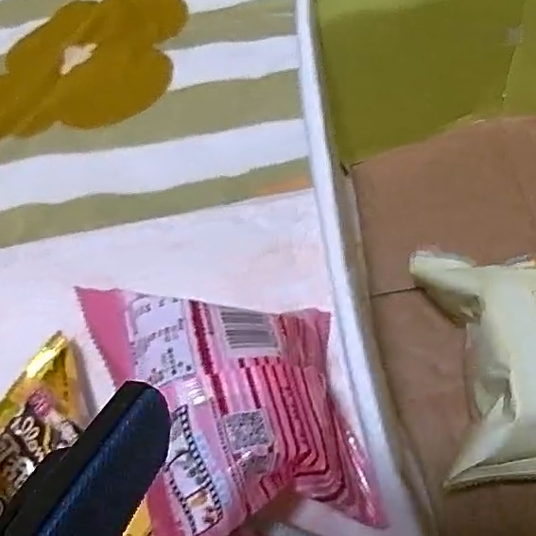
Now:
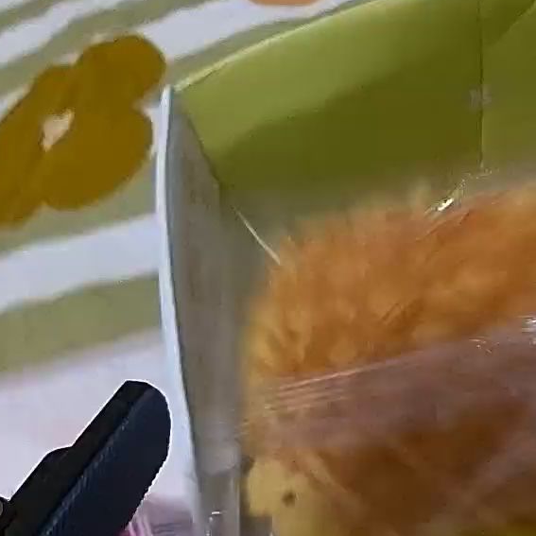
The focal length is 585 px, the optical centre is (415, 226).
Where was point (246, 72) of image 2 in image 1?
out of view
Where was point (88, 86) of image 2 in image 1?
[111, 23]
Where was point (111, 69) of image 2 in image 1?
[135, 11]
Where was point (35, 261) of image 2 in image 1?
[42, 170]
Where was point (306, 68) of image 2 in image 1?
out of view
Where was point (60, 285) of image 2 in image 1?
[65, 193]
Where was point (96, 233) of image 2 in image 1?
[107, 153]
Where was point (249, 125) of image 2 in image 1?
[351, 10]
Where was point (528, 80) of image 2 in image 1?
out of view
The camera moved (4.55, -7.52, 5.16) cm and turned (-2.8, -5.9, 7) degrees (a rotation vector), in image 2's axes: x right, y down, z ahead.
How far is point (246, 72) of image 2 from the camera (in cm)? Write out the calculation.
In image 1: out of view, so can't triangulate
Depth by eye ≈ 20.1 cm
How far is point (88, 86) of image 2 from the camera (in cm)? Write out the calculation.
In image 1: (111, 23)
Lens distortion: too large to triangulate
Depth by eye ≈ 60.6 cm
